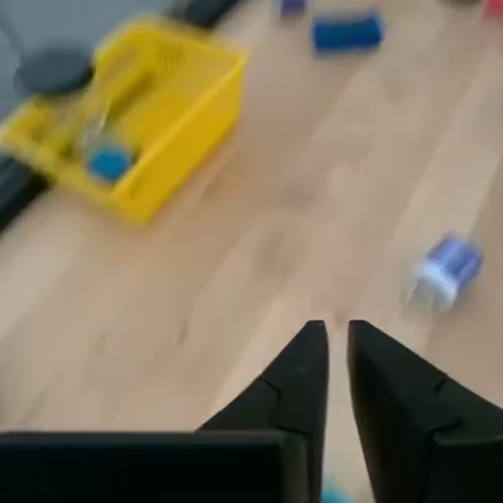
The sideways correction needed to align the end effector with the yellow tray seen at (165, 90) is 12.2 cm to the left.
For the fingertips to be even with the yellow tray, the arm must advance 32.4 cm.
For the jaws to point directly at the yellow tray, the camera frame direction is up.
